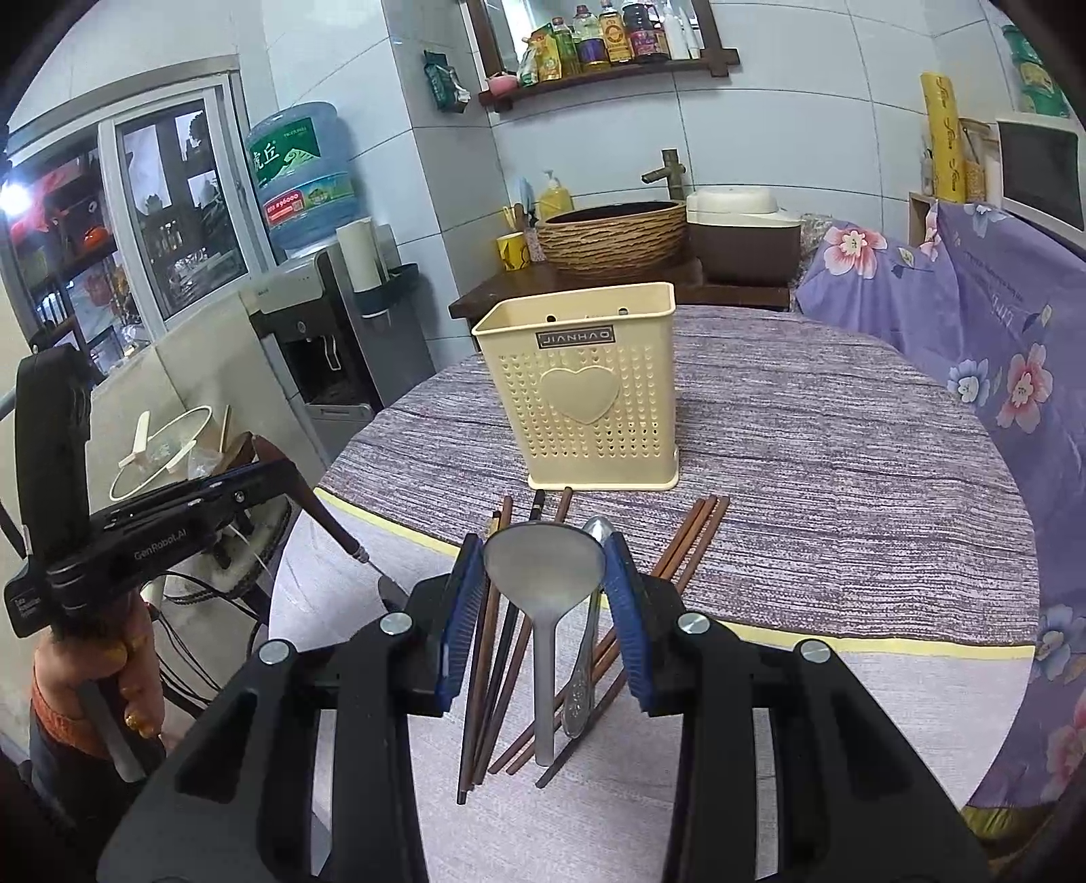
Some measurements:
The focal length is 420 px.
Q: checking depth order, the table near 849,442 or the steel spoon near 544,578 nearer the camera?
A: steel spoon
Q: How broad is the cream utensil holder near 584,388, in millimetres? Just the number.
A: 129
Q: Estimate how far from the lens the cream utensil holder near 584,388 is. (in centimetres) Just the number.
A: 29.3
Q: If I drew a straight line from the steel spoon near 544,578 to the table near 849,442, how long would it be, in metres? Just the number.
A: 0.348
